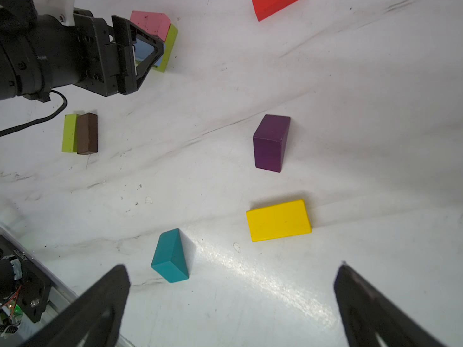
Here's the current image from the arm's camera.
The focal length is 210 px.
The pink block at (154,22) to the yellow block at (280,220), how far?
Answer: Approx. 279 millimeters.
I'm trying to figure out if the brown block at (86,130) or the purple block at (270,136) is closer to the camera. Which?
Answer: The purple block.
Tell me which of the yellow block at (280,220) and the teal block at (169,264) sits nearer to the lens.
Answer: The yellow block.
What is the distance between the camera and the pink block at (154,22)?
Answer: Approx. 281 millimeters.
